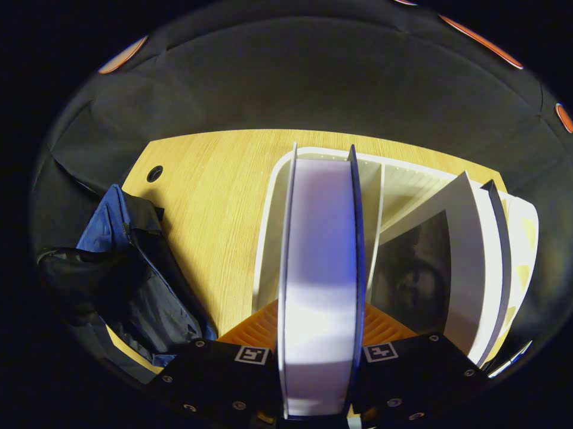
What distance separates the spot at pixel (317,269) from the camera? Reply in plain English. That's 3.5 in.
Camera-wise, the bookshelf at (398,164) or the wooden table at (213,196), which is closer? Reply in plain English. The bookshelf is nearer.
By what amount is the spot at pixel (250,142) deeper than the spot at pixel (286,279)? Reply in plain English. It's 12.5 in farther away.
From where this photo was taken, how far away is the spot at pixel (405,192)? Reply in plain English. I'd say 6.3 in.
